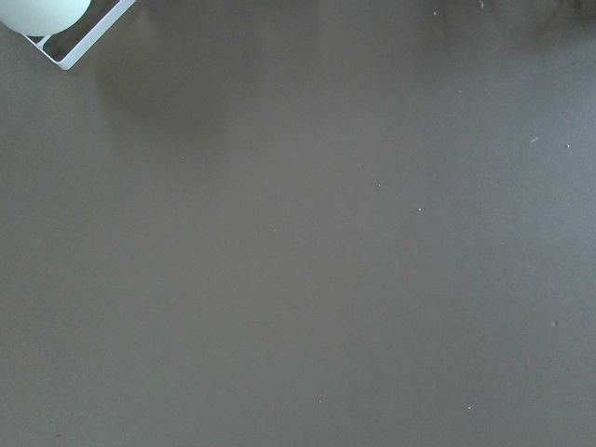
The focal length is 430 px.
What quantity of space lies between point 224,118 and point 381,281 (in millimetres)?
199

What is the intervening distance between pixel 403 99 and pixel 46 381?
394mm

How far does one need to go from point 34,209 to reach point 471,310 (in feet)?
1.279

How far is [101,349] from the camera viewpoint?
36.6cm

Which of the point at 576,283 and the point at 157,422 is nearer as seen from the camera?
the point at 157,422

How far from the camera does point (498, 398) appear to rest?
1.255ft

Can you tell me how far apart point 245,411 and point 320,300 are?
11.4 centimetres

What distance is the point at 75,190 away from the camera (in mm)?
372

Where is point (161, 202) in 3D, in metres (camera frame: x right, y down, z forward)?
(-0.119, -0.020, 0.376)

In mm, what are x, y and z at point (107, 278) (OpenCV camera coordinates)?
(-163, 45, 370)

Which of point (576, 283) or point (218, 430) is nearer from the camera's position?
point (218, 430)

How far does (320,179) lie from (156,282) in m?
0.168

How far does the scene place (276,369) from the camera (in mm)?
373

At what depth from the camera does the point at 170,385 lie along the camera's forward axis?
1.207ft

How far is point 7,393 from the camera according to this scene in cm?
36.0

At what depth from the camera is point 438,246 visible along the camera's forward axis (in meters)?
0.387

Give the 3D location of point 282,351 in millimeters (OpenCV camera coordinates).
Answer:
(-14, 109, 375)

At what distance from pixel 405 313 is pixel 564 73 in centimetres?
26.9

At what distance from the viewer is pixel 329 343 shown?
14.84 inches

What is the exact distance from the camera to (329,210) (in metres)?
0.383
